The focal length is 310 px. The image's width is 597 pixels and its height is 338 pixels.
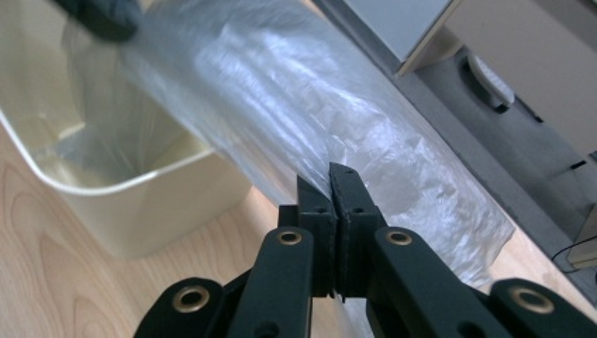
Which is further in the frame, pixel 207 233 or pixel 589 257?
pixel 589 257

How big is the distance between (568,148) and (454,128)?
0.86 metres

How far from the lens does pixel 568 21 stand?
1.05m

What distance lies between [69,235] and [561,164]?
85.60 inches

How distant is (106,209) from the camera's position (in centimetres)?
14.3

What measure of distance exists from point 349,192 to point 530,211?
167.5cm

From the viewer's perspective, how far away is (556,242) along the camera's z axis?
1.34m

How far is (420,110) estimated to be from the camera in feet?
4.90

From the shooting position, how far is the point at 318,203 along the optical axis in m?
0.08

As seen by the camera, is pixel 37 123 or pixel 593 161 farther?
pixel 593 161

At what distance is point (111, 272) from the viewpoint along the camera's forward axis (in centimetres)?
23.8

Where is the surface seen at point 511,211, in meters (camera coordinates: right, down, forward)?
(0.946, 0.190, 1.341)

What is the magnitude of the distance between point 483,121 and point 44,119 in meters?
1.84

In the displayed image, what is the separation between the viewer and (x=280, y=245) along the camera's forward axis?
0.07m

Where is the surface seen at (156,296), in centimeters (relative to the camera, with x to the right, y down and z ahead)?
(-11.1, 10.1, 24.1)

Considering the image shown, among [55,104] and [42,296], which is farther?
[55,104]

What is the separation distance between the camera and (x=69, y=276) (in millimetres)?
227

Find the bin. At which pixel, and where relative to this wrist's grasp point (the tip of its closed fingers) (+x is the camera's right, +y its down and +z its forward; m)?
(141,204), offset (-0.089, 0.012, 0.045)

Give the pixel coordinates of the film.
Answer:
[317, 106]
